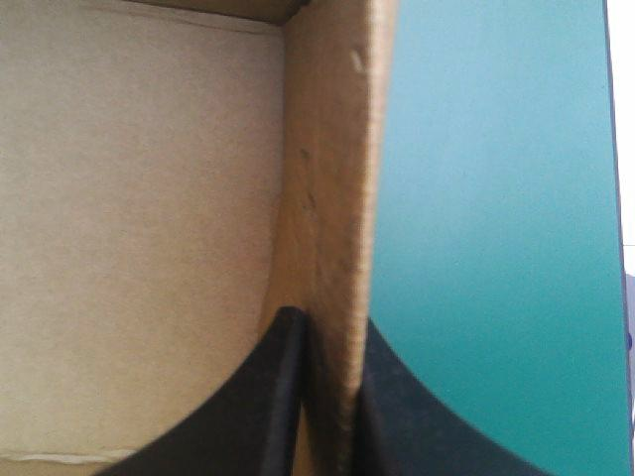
- Estimate the distance between the camera and pixel (33, 373).
a. 0.337 m
b. 0.201 m
- b.
- Give me the depth of pixel (491, 393).
a. 0.057 m
b. 0.028 m
c. 0.114 m
d. 0.228 m
- d.
- What's the camera depth reading for pixel (557, 261)?
a. 0.131 m
b. 0.223 m
c. 0.380 m
d. 0.077 m
- b.
- Between pixel (127, 104) and pixel (491, 393), what's the distance?
a. 0.201 m
b. 0.923 m
c. 0.556 m
d. 0.335 m
- a.
- How far off is pixel (92, 214) from pixel (557, 261)?
a. 0.139 m
b. 0.200 m
c. 0.288 m
d. 0.415 m
- b.
